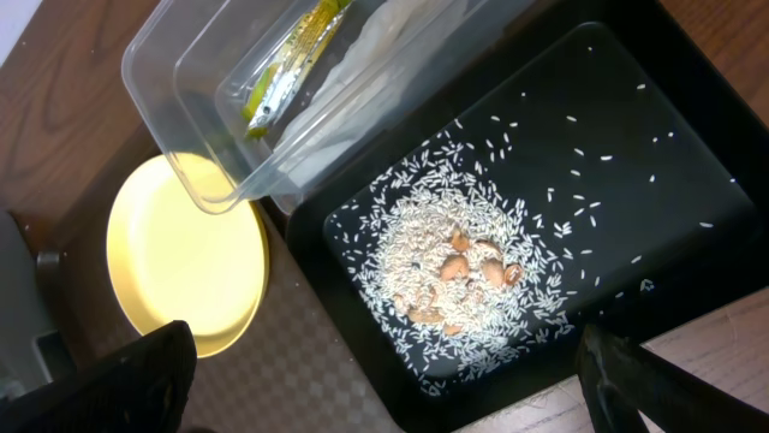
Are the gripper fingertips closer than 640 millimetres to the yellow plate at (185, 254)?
Yes.
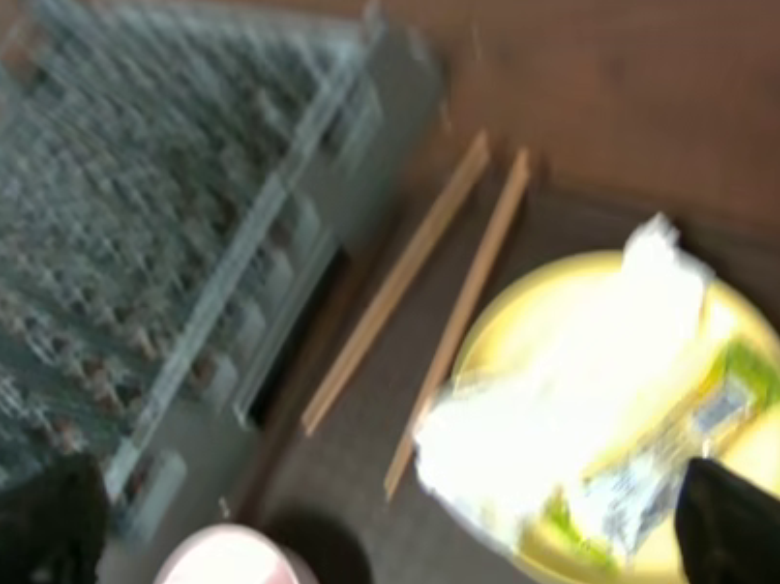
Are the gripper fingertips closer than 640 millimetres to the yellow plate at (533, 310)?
Yes.
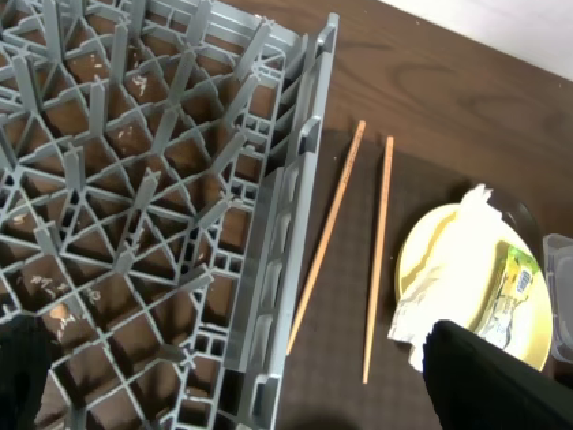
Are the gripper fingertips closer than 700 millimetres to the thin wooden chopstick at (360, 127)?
Yes.
